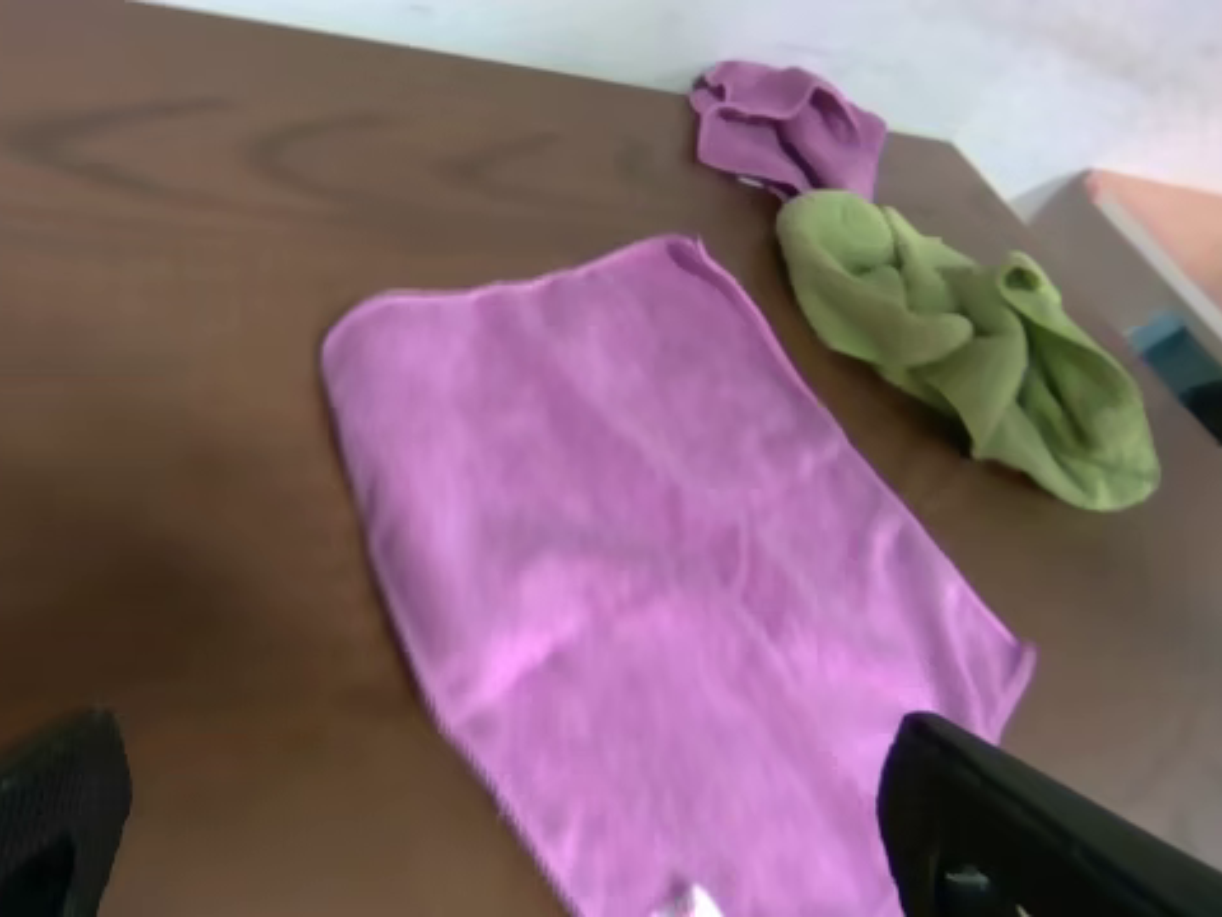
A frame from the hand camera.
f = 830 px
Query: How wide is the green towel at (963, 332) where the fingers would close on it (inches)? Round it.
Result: 4
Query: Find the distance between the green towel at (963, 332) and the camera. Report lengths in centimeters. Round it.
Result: 49
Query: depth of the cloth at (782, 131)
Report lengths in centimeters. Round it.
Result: 60
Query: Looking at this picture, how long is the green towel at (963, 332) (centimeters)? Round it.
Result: 29
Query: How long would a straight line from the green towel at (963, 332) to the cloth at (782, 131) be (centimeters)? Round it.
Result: 21
